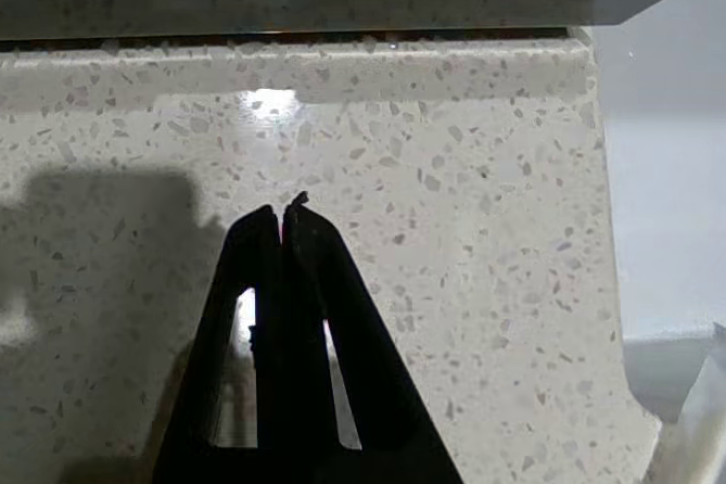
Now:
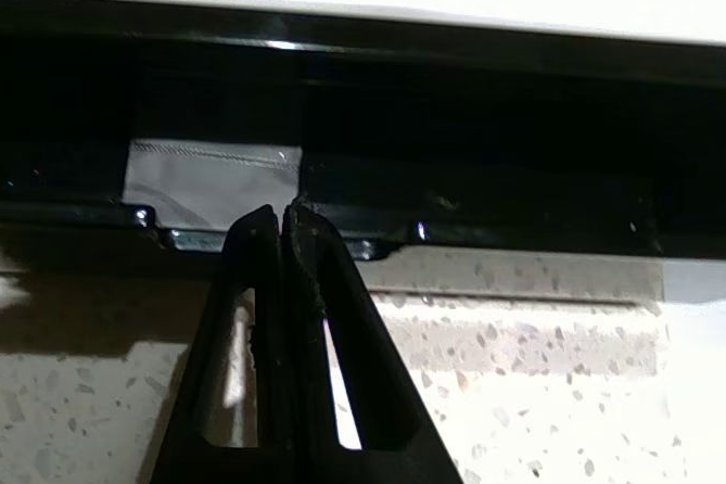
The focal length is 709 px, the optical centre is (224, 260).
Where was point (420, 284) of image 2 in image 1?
[382, 21]
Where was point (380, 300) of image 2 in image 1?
[354, 46]
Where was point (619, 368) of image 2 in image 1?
[553, 90]
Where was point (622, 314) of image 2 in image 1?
[557, 44]
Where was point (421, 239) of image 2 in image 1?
out of view
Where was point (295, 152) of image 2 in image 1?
out of view
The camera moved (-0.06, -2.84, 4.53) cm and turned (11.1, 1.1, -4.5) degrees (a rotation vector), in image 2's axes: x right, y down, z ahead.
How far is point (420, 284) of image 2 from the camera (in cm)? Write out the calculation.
Same point in image 1: (382, 21)
Lens distortion: small
Without the rotation = (382, 21) rotated by (-11.1, -1.1, 4.5) degrees = (374, 179)
Shift in y = 179 - 284 = -105 px
Pixels from centre = 179 - 260 = -81 px
Depth = (focal length · move down - pixels from centre · move ahead) / shift = (709 · (-2.84) - (-81) · 4.53) / (-105) = (-2013.56 - (-366.93)) / (-105) = -1646.63 / (-105) = 15.7 cm
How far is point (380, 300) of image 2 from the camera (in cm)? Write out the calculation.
Same point in image 1: (354, 46)
Lens distortion: small
Without the rotation = (354, 46) rotated by (-11.1, -1.1, 4.5) degrees = (346, 199)
Shift in y = 199 - 300 = -101 px
Pixels from centre = 199 - 260 = -61 px
Depth = (focal length · move down - pixels from centre · move ahead) / shift = (709 · (-2.84) - (-61) · 4.53) / (-101) = (-2013.56 - (-276.33)) / (-101) = -1737.23 / (-101) = 17.2 cm
